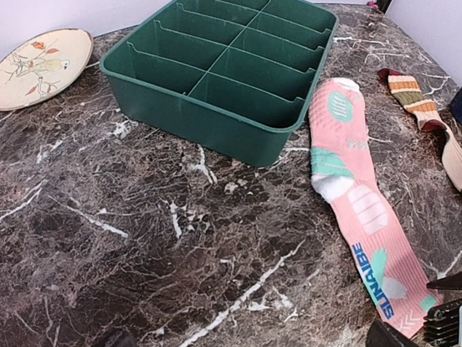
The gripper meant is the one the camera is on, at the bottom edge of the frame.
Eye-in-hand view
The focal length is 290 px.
Operator: need to line up on the green divided tray at (220, 69), how much each way
Report lengths in cm. Number only. Positive means right and up.
Robot: (-3.5, 9.1)
Operator: By how much, and which way, is the pink sock at (395, 279) off to the side of the gripper? Report lengths in cm. Number only. Use signs: + is right.
Robot: 16.8
Operator: Approach-axis distance from fingertips to the pink sock at (395, 279), please. Report lengths in cm. Number only.
Robot: 16.2
Operator: Forward distance along the gripper's axis, fingertips to the green divided tray at (220, 69)? Report lengths in cm. Number only.
Robot: 30.3
